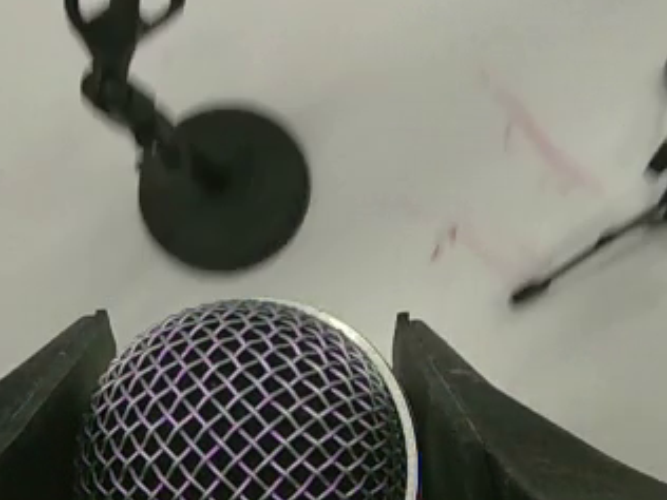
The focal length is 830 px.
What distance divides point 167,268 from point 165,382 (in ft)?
1.465

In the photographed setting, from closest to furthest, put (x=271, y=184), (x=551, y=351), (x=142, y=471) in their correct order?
(x=142, y=471) < (x=551, y=351) < (x=271, y=184)

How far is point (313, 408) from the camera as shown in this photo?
0.349 feet

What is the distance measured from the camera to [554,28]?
53.5 cm

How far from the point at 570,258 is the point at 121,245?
0.952 feet

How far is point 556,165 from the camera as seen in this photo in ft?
1.688

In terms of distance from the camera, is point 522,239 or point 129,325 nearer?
point 522,239

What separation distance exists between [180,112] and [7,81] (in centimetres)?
14.3

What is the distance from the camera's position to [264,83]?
0.563m

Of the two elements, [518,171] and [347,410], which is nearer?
[347,410]

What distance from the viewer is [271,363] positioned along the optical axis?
109 mm

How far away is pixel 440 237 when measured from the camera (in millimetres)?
518

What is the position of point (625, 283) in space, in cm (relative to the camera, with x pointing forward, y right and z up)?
(49.2, 17.0, -2.0)

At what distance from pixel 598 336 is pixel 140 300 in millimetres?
287

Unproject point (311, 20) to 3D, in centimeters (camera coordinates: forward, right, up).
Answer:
(56.7, -1.6, 15.8)

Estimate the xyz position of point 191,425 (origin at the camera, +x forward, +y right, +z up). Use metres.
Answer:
(0.102, -0.018, -0.022)

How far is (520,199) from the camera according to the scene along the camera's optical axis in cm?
51.4

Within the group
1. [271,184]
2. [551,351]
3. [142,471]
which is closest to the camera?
[142,471]

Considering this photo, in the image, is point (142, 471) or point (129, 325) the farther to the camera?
point (129, 325)

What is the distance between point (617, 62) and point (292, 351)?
468 mm

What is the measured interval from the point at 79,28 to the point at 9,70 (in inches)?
10.92

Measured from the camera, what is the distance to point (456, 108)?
53.4 cm

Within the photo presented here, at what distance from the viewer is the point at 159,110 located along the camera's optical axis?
1.344 feet
